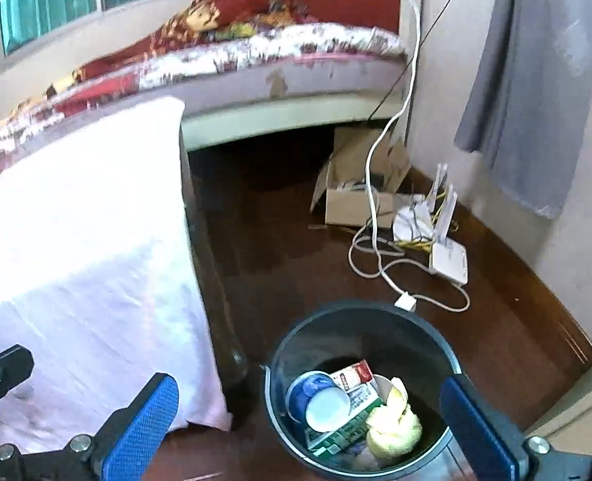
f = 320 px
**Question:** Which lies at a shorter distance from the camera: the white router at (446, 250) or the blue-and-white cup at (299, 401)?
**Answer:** the blue-and-white cup

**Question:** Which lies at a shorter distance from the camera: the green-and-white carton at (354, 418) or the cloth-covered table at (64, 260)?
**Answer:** the cloth-covered table

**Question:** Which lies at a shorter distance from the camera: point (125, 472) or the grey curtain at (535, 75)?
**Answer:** point (125, 472)

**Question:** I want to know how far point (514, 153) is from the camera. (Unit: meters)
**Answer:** Its depth is about 0.480 meters.

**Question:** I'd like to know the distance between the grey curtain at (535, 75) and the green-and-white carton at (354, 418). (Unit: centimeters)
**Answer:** That's roughly 65.0 centimeters.

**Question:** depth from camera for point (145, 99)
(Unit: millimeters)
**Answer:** 670 millimeters from the camera.

